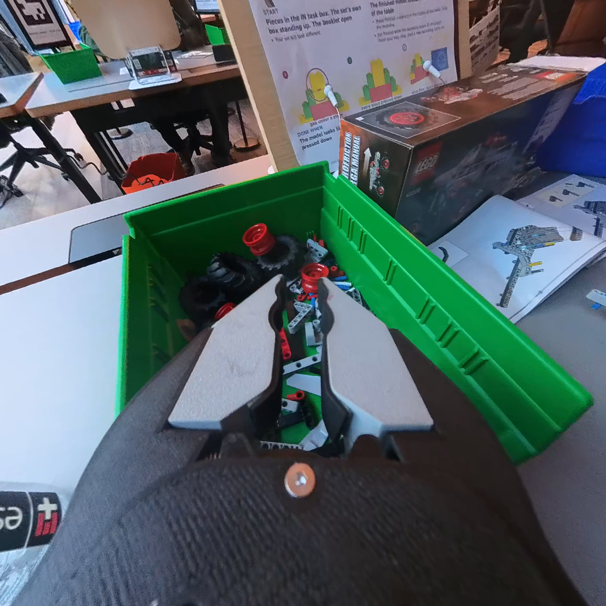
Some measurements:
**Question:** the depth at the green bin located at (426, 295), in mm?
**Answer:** 190

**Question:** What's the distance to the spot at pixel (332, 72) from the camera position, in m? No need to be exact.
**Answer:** 0.29

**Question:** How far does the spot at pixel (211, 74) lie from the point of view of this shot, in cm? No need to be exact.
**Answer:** 119

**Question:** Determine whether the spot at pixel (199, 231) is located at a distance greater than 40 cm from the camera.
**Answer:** no

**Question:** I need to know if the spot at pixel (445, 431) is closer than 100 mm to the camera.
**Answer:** yes

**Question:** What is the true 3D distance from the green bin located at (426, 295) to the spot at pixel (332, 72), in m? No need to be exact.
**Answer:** 0.28

